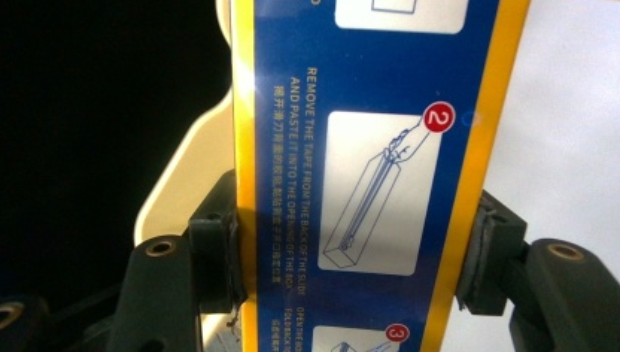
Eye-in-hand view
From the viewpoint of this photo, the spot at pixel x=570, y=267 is 2.4 inches away.
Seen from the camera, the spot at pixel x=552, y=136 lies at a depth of 10.7 inches.
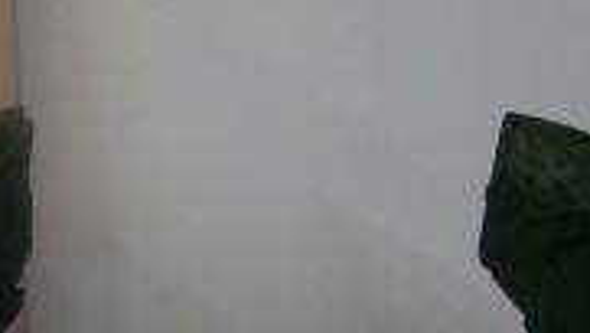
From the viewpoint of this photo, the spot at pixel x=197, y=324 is 6.9 inches away.
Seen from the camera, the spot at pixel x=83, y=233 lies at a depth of 7.5 inches.
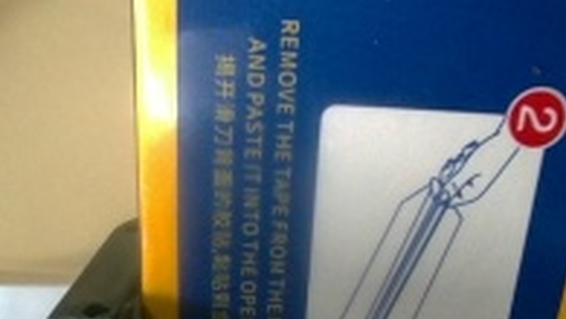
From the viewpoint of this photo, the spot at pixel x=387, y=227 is 2.8 inches away.
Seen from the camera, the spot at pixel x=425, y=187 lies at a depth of 2.8 inches.
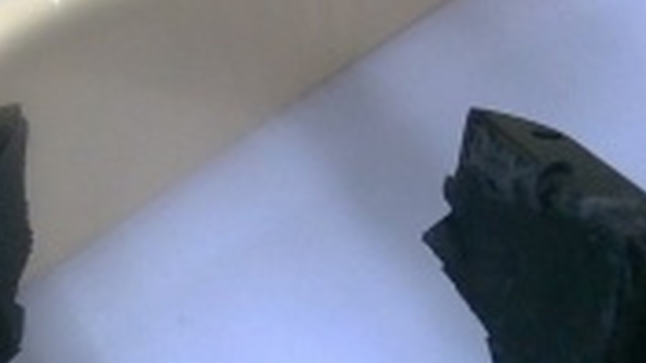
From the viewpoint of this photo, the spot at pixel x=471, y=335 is 10.4 inches away.
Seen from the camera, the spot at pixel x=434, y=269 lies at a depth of 10.6 inches.
